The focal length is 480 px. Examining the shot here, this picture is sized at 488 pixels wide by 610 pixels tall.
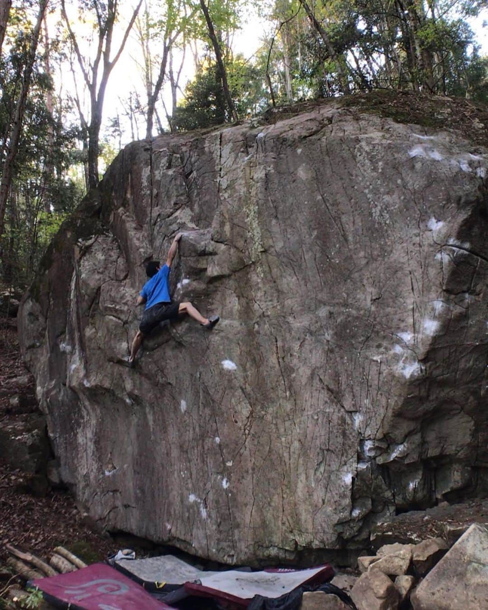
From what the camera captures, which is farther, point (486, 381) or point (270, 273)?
point (270, 273)

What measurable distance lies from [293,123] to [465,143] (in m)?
2.35

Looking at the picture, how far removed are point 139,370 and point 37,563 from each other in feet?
9.45

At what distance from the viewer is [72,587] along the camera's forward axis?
5.22m

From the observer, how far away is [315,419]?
5.91m

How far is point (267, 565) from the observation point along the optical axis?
5.96m

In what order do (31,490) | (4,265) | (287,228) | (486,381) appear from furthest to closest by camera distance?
(4,265), (31,490), (287,228), (486,381)

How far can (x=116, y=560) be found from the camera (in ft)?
20.5

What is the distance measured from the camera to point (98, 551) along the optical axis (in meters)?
7.29

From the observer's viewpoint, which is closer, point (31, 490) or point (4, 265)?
point (31, 490)

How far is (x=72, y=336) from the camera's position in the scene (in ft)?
29.0

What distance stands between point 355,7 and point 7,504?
13781mm

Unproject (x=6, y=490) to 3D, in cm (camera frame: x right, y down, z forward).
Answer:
(-383, 298, 764)

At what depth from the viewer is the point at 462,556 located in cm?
394

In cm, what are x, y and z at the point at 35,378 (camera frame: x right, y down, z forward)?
(-426, 150, 968)

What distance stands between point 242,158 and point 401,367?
12.4 ft

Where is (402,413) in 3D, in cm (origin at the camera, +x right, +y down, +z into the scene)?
(183, 126, 549)

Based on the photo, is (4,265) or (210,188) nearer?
(210,188)

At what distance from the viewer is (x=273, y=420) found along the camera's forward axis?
6.16 m

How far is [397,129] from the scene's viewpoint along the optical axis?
20.3ft

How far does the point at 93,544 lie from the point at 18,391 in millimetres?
3567

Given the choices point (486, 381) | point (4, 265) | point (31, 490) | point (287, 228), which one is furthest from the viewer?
point (4, 265)

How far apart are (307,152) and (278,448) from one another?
13.0 ft
